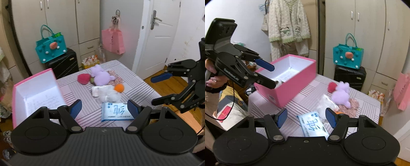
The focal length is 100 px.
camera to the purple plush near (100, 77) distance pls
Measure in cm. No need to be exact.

41 cm

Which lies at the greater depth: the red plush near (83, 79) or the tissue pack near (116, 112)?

The red plush

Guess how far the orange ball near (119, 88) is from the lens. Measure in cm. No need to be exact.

40 cm

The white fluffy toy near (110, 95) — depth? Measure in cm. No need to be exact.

35 cm

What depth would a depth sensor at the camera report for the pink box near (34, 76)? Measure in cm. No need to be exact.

33 cm

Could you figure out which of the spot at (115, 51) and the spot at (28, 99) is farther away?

The spot at (115, 51)

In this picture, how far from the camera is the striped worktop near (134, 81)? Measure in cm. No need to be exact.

48 cm

